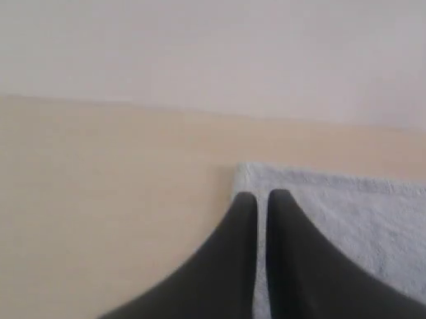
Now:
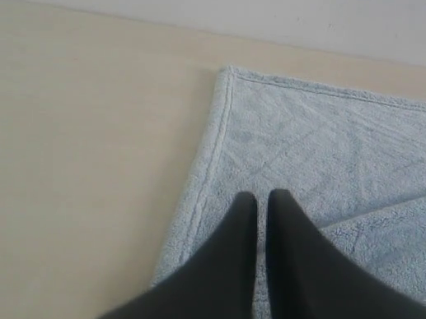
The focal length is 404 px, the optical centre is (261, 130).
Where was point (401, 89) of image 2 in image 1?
[424, 172]
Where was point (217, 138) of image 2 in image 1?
hidden
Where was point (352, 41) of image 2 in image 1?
[369, 117]
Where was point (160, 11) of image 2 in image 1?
[175, 102]
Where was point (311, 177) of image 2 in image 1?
hidden
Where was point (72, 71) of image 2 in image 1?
[91, 189]
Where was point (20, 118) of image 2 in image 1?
[40, 259]
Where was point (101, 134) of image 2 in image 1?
[119, 271]
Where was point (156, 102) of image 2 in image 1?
[173, 220]
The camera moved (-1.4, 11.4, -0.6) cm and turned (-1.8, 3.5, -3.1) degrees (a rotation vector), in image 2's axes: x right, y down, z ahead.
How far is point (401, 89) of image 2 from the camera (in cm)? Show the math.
Match in image 1: (424, 172)
Lens distortion: small
Without the rotation = (424, 172) rotated by (1.8, -3.5, 3.1) degrees = (393, 166)
Disparity in y = 166 - 89 = 77 px
Pixels from centre = 166 - 130 = 36 px
Depth = (focal length · move down - pixels from centre · move ahead) / disparity = (404 · 11.4 - 36 · (-0.6)) / 77 = (4605.6 - (-21.6)) / 77 = 4627.2 / 77 = 60.1 cm
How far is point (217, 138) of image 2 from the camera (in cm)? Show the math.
Match in image 1: hidden, so can't triangulate
Estimated depth ≈ 42.7 cm
